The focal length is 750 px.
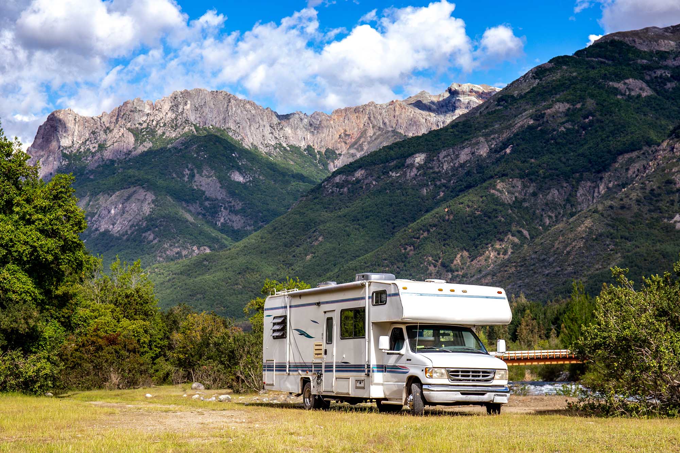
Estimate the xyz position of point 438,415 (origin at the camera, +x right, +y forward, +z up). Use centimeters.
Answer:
(259, 1975, -499)

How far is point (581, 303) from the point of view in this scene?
70.6m

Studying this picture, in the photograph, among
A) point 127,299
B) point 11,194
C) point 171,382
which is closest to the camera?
point 11,194

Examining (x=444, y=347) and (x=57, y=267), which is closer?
(x=444, y=347)

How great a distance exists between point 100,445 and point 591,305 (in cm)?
5961

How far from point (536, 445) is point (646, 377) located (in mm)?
7374

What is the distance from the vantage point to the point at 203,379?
39844mm

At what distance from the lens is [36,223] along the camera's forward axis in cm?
3128

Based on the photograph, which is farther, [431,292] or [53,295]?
[53,295]

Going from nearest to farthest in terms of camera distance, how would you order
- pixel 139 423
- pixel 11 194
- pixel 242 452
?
pixel 242 452
pixel 139 423
pixel 11 194

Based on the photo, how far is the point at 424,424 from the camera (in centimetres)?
1605

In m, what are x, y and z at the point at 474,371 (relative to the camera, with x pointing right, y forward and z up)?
(3.40, 18.95, -3.69)

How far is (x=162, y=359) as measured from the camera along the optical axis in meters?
53.0

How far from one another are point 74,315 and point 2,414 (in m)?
15.6

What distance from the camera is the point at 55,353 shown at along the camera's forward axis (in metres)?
33.1

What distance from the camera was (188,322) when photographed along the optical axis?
6494 centimetres

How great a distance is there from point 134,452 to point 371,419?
23.2ft

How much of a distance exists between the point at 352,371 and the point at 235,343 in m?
17.2

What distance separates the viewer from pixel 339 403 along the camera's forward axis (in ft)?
83.4

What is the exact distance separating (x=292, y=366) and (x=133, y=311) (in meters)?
36.3

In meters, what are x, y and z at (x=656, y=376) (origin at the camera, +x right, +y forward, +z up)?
(7.81, 18.47, -3.70)

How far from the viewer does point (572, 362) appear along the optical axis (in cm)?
6178
